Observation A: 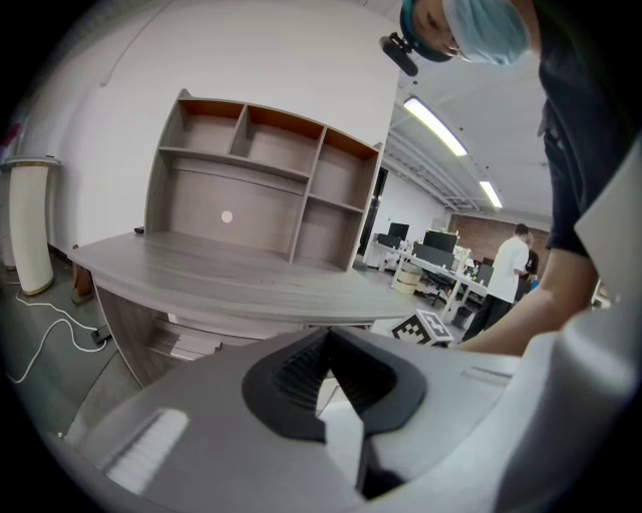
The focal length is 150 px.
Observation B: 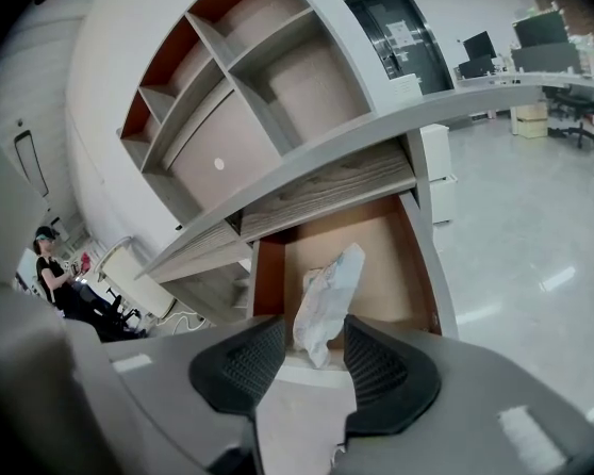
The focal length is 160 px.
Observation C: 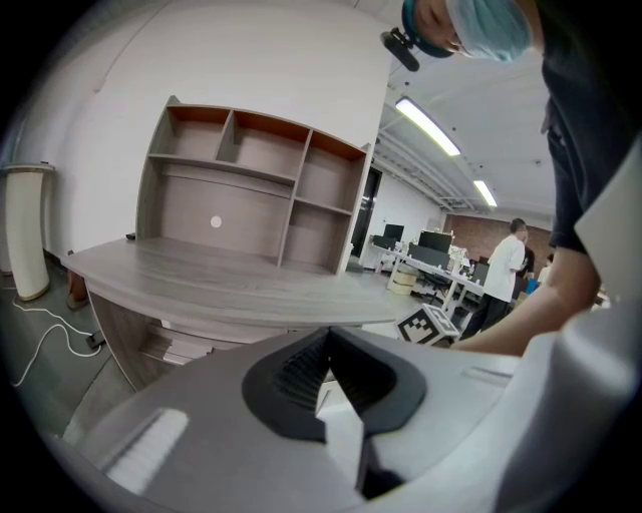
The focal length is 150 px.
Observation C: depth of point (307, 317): 0.308 metres
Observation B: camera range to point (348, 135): 0.069 metres
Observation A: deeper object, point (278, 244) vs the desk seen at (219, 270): point (278, 244)
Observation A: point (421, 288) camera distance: 3.174 metres
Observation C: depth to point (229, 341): 0.538 metres
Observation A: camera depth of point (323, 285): 0.460 metres
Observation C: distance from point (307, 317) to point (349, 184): 0.602 metres
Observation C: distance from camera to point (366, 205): 3.645 metres
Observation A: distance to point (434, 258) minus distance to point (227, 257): 1.615 metres
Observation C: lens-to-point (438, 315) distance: 0.209 metres
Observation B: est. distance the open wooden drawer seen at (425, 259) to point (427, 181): 0.066 metres
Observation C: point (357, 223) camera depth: 3.723 metres
